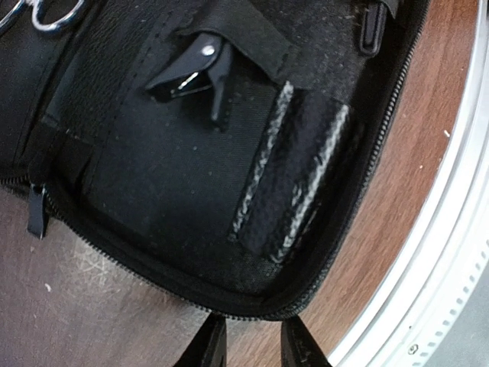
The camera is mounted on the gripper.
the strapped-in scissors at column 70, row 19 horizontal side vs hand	left
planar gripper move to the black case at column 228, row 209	left by 9 mm, then up by 45 mm
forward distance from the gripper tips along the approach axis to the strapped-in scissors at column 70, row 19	20 mm
